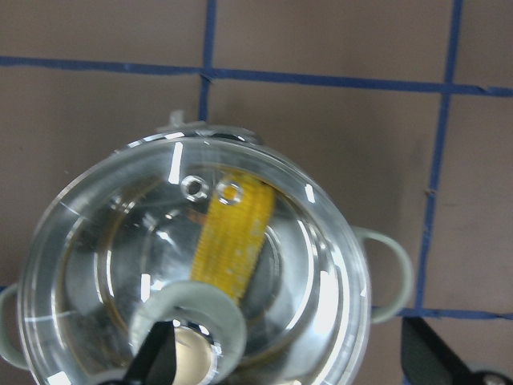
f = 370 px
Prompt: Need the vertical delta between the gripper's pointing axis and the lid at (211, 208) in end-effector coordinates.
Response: To line the gripper up with the lid in its own frame, it must move 2.7 cm up.

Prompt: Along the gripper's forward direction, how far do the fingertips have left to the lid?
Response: The forward offset of the lid from the gripper's fingertips along the approach axis is 15.5 cm.

